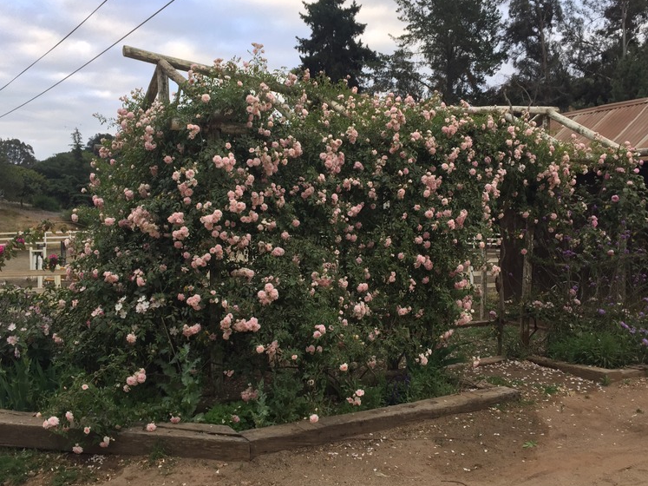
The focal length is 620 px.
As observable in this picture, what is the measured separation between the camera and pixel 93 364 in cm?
506

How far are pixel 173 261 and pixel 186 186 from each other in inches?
24.1

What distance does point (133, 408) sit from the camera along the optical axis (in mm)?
4593

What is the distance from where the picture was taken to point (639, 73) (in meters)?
31.7

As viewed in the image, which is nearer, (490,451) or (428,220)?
(490,451)

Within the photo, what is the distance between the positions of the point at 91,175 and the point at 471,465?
413 cm

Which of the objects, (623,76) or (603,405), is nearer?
(603,405)

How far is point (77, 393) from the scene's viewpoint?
440 centimetres

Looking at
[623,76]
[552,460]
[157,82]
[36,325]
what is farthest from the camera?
[623,76]

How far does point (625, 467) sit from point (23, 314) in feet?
16.7

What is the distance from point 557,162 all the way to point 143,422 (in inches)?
197

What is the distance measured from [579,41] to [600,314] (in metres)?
37.5

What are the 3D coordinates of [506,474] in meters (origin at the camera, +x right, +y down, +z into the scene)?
(1.27, 1.61, 4.24)

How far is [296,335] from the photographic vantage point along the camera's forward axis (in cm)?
483

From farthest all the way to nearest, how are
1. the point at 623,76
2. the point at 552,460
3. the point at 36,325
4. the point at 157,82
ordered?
1. the point at 623,76
2. the point at 157,82
3. the point at 36,325
4. the point at 552,460

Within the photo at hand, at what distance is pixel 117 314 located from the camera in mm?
4718

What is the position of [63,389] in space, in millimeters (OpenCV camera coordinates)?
(-1965, 1104, 4679)

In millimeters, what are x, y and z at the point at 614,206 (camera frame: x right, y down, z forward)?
(3433, -425, 7276)

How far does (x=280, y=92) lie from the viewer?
5530 millimetres

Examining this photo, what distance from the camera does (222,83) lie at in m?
5.10

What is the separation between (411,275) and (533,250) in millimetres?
2671

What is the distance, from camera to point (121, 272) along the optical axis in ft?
15.8

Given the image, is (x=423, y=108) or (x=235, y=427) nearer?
(x=235, y=427)
